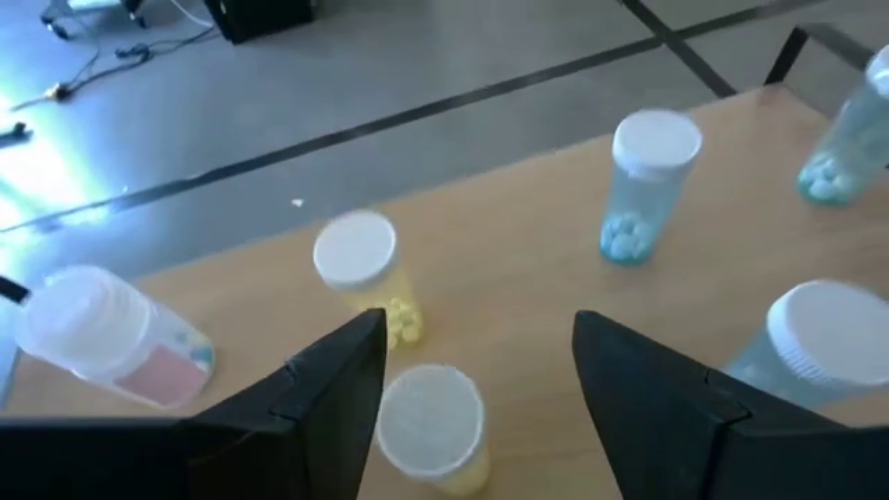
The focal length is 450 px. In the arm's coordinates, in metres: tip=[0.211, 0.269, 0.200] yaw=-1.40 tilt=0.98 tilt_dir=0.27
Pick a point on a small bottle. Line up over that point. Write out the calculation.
Small bottle: at (659, 138)
Going straight down, the gripper lands at: (503, 418)
Offset right in the picture ≈ 0.059 m
Offset up in the picture ≈ 0.068 m
Picture right, in the arm's axes = (cos(yaw), sin(yaw)) = (cos(-1.40), sin(-1.40)) = (0.170, -0.985)
Picture up, in the arm's axes = (-sin(yaw), cos(yaw)) = (0.985, 0.170)
Move = offset right × picture right + offset up × picture up = 0.059 × (0.170, -0.985) + 0.068 × (0.985, 0.170) = (0.077, -0.047) m
Goal = tip + move = (0.211, 0.269) + (0.077, -0.047) = (0.288, 0.222) m
Length of the move = √(0.077² + (-0.047)²) = 0.090 m
Lined up before the move (within 0.02 m)? 0.090 ≥ 0.02, so no
